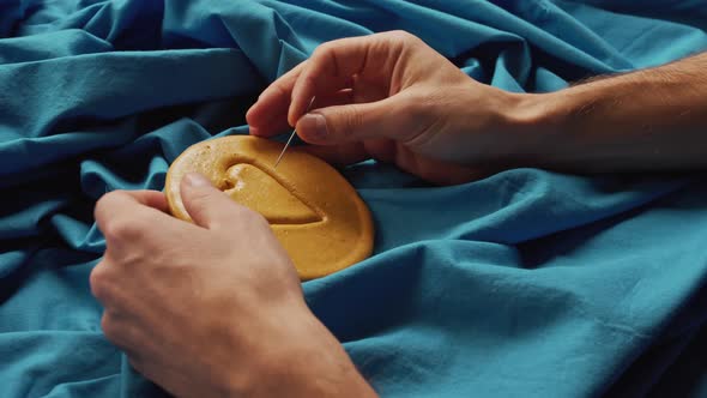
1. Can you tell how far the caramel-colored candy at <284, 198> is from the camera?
The depth is 47.4 centimetres.
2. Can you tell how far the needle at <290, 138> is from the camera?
The depth is 48.5 centimetres.
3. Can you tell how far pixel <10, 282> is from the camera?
The depth is 45.5 centimetres.
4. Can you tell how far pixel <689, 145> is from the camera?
The depth is 46.6 centimetres.
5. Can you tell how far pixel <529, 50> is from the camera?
The depth is 57.5 centimetres.
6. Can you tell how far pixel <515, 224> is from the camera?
The depth is 44.5 centimetres.
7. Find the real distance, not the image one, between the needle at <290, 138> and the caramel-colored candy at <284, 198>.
~3.6 centimetres
